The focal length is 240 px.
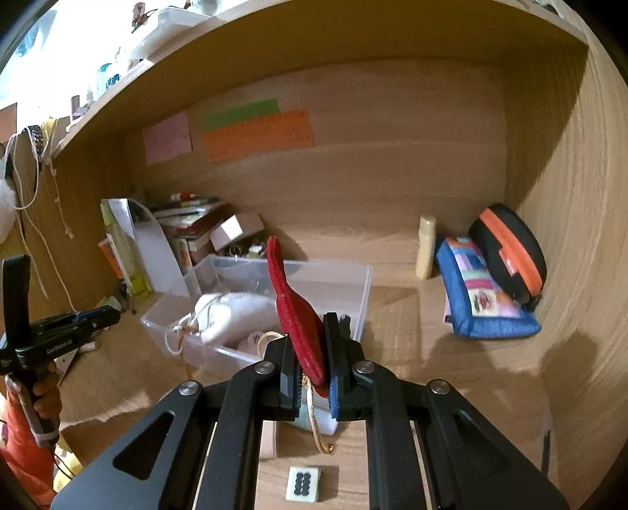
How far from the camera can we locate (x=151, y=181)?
46.0cm

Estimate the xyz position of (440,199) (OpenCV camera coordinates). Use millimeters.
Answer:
(207, -98, 338)

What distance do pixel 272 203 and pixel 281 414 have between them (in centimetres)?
39.4

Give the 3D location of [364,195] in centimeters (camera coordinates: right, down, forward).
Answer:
(8.8, -10.6, 37.3)

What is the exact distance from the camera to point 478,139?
0.876ft

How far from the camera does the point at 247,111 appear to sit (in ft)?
1.116

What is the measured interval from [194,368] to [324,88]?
437mm

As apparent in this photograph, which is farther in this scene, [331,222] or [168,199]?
[168,199]

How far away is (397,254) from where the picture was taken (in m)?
0.408

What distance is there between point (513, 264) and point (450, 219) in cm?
16.4

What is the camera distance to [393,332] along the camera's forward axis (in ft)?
0.947

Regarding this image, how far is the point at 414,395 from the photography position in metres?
0.065

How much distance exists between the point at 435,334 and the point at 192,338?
283mm

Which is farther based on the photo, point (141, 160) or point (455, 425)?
point (141, 160)

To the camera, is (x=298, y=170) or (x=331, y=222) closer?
(x=298, y=170)

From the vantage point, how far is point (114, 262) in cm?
42.2

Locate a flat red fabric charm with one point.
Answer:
(294,314)

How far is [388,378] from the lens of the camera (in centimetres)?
6.8
